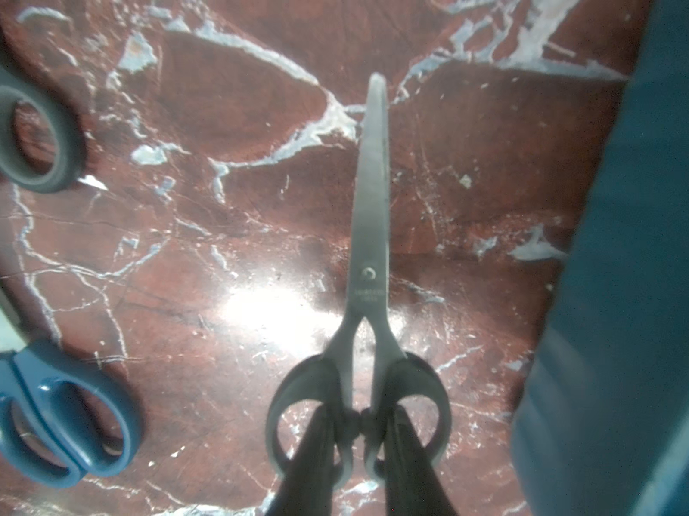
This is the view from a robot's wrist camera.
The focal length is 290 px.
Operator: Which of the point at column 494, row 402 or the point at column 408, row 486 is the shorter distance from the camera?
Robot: point at column 408, row 486
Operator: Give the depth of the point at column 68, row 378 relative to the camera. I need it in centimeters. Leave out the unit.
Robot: 13.7
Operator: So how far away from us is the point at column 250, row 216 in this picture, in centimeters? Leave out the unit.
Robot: 11.8
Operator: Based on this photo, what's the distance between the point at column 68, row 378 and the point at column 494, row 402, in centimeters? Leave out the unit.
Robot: 19.6
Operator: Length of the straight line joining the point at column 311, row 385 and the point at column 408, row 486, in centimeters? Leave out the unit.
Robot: 3.4
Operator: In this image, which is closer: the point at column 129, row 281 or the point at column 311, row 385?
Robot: point at column 311, row 385
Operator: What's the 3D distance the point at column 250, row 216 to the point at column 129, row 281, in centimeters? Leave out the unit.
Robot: 6.2
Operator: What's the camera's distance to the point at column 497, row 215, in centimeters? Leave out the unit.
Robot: 11.1
